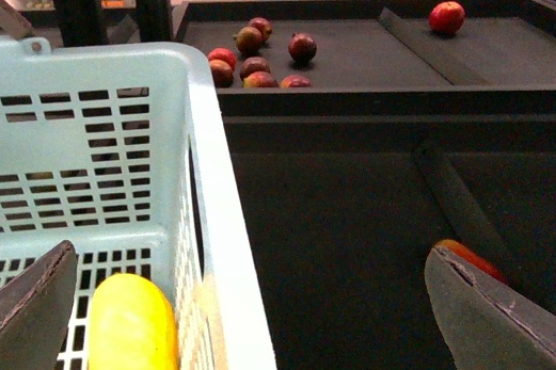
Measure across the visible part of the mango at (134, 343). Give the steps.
True span ≈ 5.8 cm
Opposite edges: (88, 343), (177, 343)
Span in pixels = 177 - 88 = 89 px
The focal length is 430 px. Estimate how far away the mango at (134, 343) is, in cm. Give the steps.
Depth = focal length × true span / span in pixels = 430 × 5.8 / 89 = 28.0 cm
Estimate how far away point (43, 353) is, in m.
0.084
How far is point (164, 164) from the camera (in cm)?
34.4
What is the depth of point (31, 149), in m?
0.328
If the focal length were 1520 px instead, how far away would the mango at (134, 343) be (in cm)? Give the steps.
Depth = focal length × true span / span in pixels = 1520 × 5.8 / 89 = 99.1 cm
